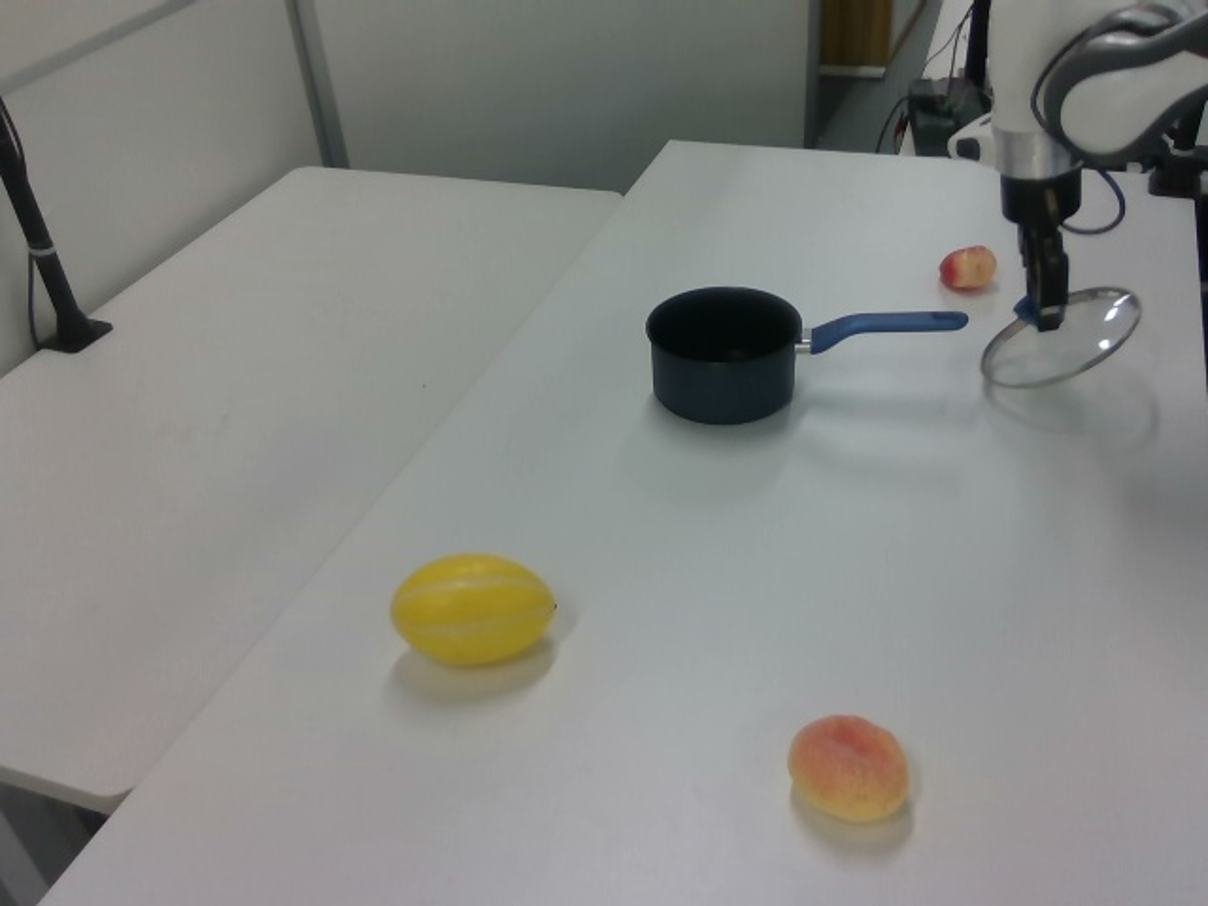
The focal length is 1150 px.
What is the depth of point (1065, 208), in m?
1.123
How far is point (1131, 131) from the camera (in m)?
0.937
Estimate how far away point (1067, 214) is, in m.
1.127
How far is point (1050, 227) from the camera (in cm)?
113.2
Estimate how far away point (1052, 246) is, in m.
1.139
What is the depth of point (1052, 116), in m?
0.972
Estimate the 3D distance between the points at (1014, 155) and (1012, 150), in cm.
0.6
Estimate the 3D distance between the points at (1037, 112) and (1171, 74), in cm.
16.3
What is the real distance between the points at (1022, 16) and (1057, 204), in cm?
19.3
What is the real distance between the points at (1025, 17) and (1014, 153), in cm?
12.9
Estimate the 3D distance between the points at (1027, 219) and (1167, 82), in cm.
23.7
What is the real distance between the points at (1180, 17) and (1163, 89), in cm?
11.9
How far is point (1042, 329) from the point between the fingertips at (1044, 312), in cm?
3.6
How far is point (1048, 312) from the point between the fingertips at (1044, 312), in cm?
5.1
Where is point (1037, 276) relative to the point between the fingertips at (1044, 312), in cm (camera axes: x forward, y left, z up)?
-6.2, 3.1, 2.9
